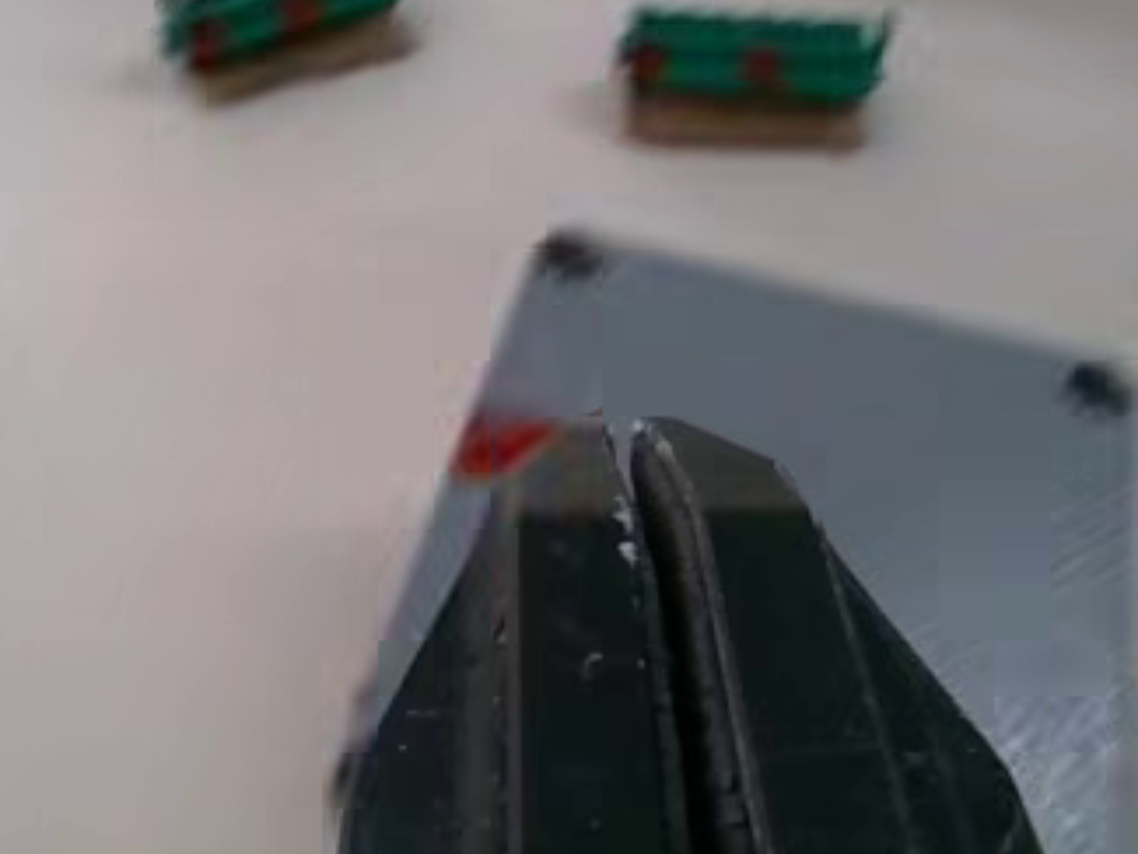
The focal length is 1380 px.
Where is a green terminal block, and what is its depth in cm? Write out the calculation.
Pixel: (712, 78)
Edge pixels: (620, 73), (875, 81)
Size in the image = √((875 - 620)² + (81 - 73)²) = 255 px
Real size ≈ 4.4 cm
Distance = focal length × real size / size in the image = 1380 × 4.4 / 255 = 23.8 cm
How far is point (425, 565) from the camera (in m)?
0.143
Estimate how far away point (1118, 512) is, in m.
0.140
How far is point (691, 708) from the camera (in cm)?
6.6
